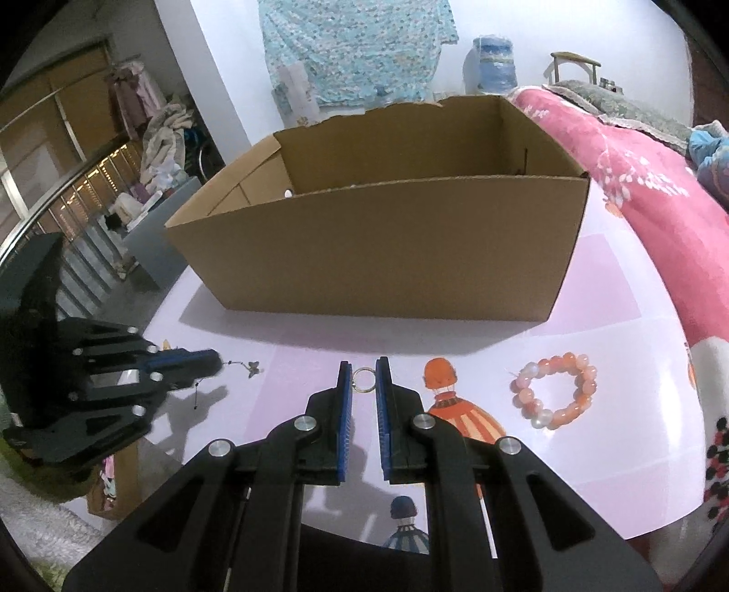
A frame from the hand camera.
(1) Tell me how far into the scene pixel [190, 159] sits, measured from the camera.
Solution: It's roughly 60.2 in from the lens.
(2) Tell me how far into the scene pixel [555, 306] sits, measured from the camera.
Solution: It's roughly 6.7 in from the lens.
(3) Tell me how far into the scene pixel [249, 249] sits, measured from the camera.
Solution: It's roughly 7.1 in from the lens.
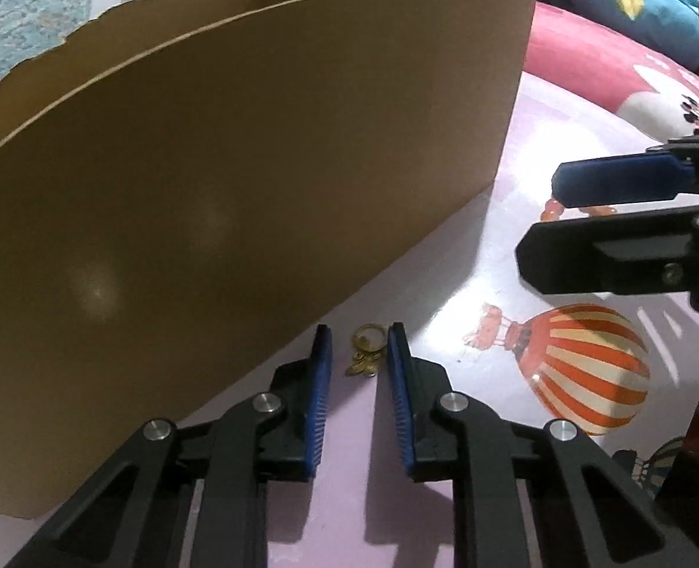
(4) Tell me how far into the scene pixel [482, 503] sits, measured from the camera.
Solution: It's roughly 2.0 in from the lens.
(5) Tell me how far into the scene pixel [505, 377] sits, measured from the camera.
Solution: It's roughly 4.7 in from the lens.
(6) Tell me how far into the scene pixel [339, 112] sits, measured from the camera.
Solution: It's roughly 2.9 in from the lens.
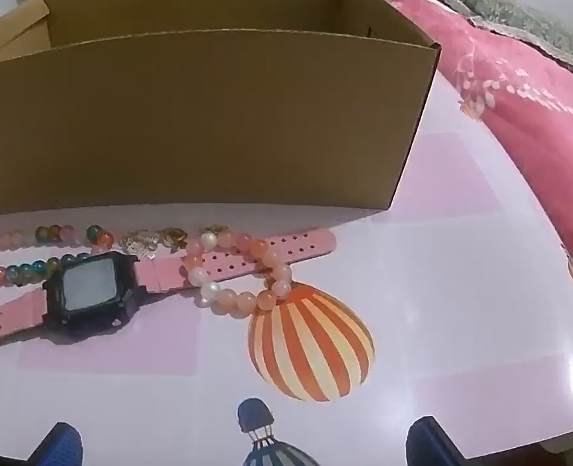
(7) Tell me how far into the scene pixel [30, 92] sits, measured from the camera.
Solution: It's roughly 6.6 in from the lens.
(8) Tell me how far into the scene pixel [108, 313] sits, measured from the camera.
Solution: It's roughly 6.7 in from the lens.
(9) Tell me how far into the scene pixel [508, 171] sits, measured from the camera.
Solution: It's roughly 11.1 in from the lens.
